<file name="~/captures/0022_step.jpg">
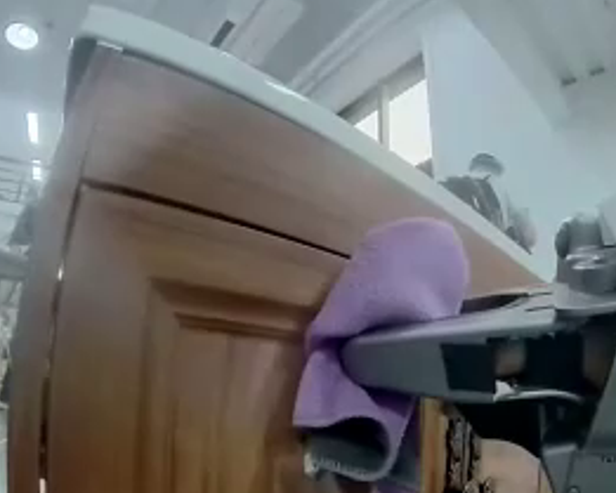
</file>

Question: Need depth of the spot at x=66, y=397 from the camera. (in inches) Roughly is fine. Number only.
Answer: 4

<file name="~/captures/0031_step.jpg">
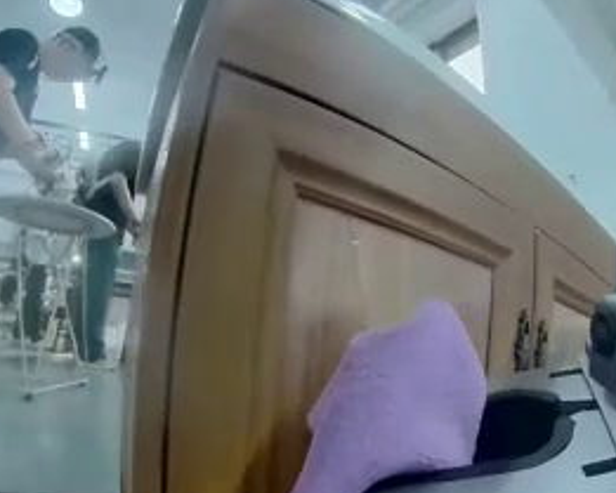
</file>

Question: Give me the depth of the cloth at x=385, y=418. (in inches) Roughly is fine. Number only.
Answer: 4

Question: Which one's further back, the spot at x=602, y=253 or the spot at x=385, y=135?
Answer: spot at x=602, y=253

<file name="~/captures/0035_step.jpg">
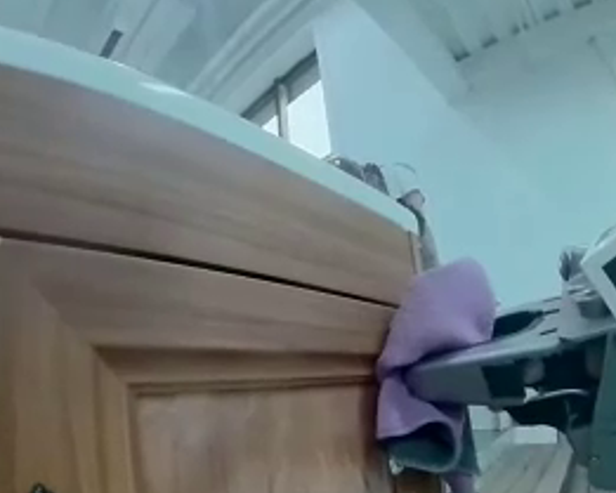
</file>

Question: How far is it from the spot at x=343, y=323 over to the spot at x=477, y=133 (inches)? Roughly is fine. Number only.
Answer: 105

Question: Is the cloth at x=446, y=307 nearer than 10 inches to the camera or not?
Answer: yes

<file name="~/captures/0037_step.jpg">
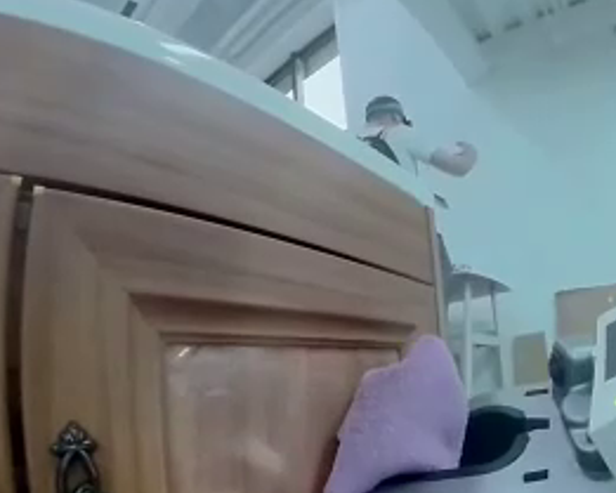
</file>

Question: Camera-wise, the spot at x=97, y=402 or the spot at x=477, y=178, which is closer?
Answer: spot at x=97, y=402

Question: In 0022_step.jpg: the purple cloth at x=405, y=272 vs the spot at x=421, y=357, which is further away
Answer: purple cloth at x=405, y=272

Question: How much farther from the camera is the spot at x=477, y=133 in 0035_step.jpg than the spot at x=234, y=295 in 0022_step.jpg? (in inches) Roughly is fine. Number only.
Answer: 89

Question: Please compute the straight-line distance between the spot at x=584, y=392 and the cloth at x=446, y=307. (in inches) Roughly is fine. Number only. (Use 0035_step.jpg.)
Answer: 4

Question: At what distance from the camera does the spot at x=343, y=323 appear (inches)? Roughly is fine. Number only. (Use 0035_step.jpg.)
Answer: 8

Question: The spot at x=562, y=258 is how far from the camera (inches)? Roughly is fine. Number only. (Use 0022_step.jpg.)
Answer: 6

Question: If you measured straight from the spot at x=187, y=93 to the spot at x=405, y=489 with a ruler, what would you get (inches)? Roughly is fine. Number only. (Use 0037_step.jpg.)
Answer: 8

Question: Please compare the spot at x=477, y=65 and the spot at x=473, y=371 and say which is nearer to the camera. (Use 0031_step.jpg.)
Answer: spot at x=473, y=371

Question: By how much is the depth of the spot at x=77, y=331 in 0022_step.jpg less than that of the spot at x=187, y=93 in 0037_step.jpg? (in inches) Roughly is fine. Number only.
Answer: 2

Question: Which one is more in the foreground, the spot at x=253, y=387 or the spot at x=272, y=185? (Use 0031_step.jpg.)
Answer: spot at x=253, y=387

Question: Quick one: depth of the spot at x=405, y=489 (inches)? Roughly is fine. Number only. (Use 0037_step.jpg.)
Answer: 5

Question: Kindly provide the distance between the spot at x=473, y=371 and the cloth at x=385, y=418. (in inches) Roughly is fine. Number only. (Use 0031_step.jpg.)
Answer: 2

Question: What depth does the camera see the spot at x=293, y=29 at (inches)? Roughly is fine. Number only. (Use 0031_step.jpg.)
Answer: 8

